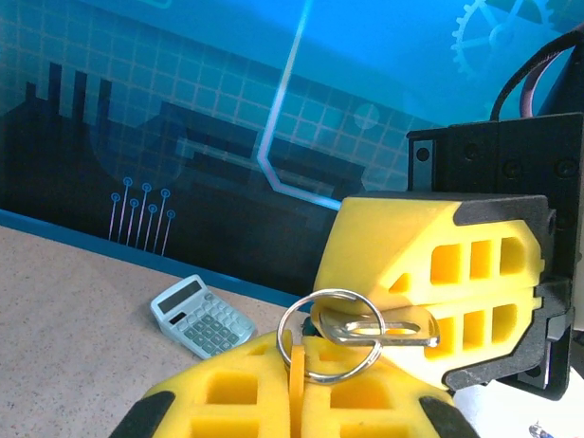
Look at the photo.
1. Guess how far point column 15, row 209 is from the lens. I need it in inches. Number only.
28.4
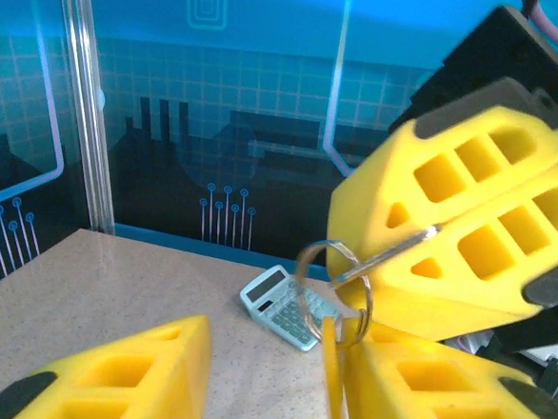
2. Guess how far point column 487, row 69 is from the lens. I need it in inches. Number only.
4.7
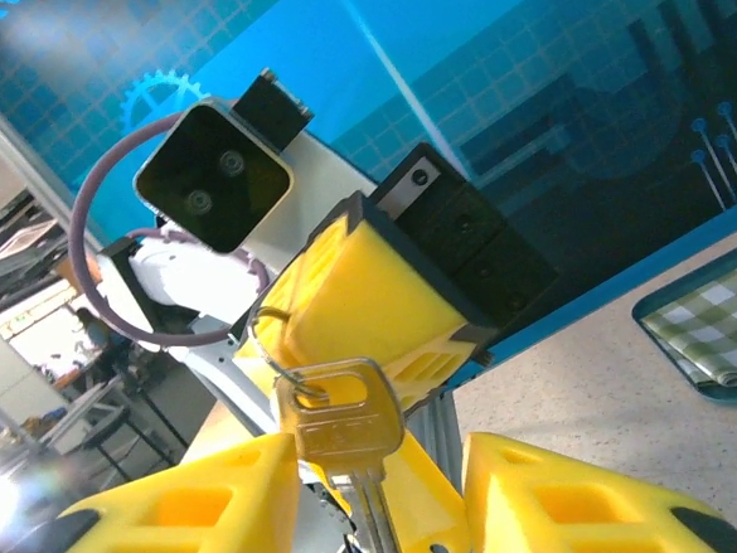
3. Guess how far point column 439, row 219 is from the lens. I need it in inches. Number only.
6.6
